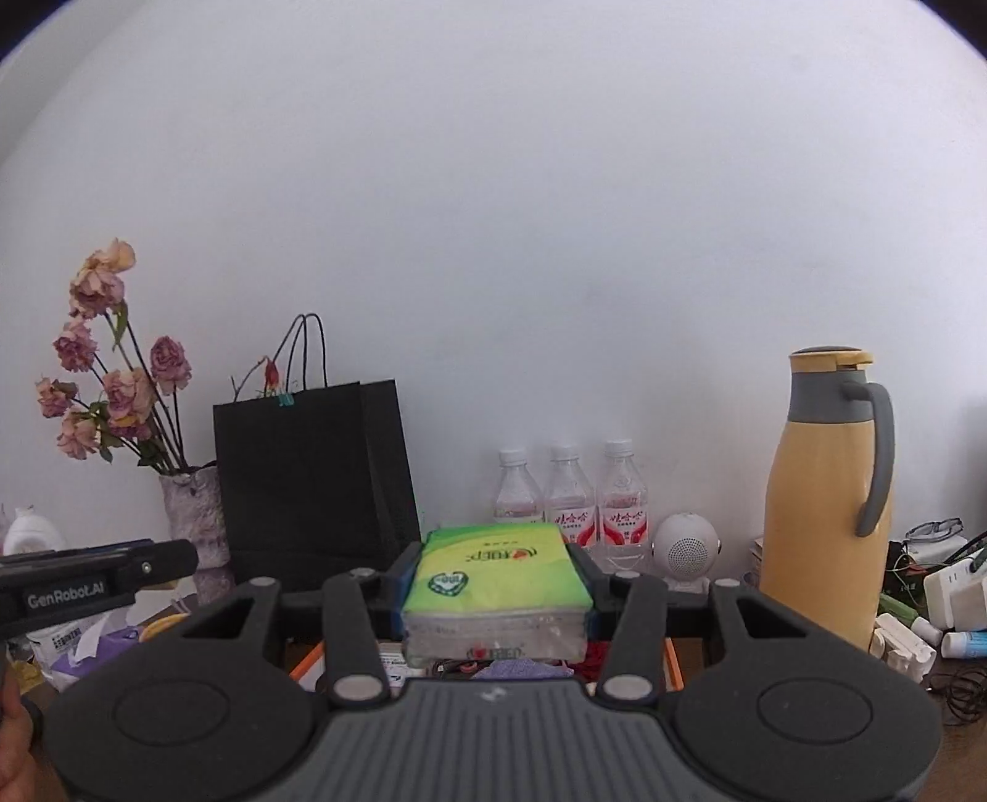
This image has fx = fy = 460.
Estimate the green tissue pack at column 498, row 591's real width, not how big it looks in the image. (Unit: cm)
4.3 cm.
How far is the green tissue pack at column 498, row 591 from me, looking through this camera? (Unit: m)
0.106 m.
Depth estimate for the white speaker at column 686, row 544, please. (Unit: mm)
490 mm.
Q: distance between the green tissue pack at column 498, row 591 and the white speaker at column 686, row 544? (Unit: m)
0.449 m.
